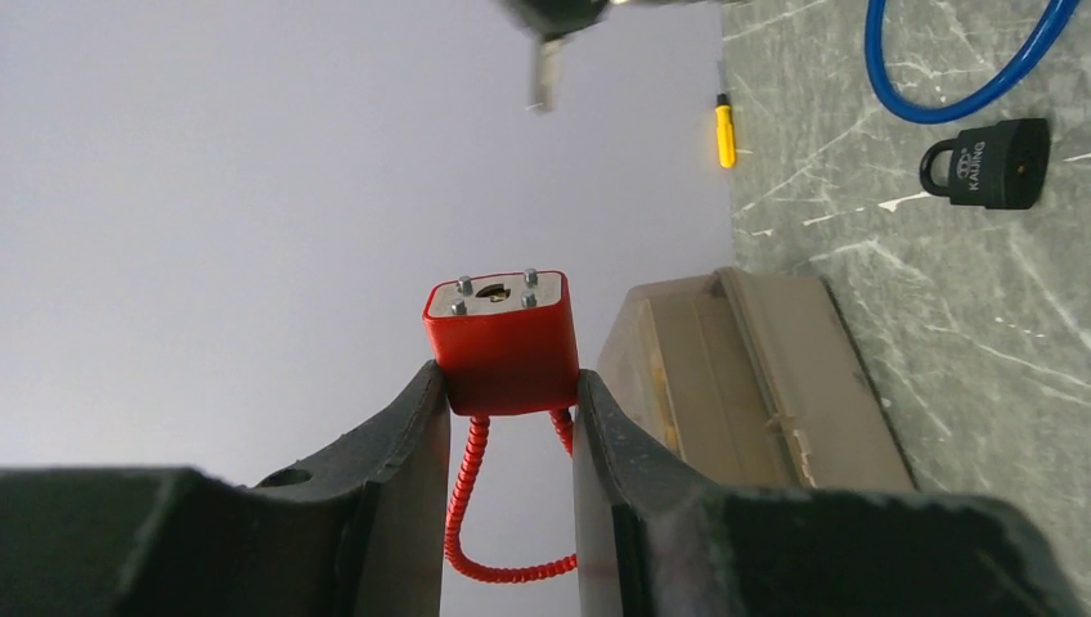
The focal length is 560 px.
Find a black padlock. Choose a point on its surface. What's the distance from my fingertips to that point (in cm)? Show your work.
Where the fingertips would meet: pixel (521, 377), depth ≈ 14.9 cm
Black padlock: pixel (997, 153), depth ≈ 35.5 cm
Ahead = object depth - fingertip depth = 35.5 - 14.9 = 20.6 cm
Right of the fingertips ≈ 30.0 cm
Down from the fingertips ≈ -12.0 cm
Total distance = √(ahead² + right² + down²) = √(20.6² + 30.0² + (-12.0)²) = 38.3 cm
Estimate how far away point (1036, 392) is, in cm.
36.7
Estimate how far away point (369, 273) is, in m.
0.691
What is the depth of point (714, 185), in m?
0.767
